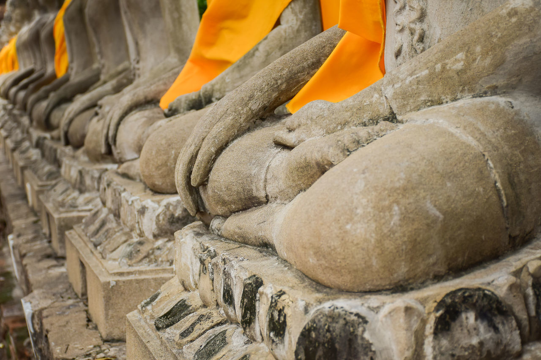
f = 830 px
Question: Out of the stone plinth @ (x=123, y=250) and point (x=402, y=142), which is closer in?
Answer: Point (x=402, y=142)

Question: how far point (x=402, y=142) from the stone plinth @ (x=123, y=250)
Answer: 131.8 cm

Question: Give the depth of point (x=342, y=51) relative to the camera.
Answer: 253.5 cm

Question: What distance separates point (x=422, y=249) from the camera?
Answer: 188.3 cm

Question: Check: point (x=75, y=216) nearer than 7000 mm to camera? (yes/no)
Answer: Yes

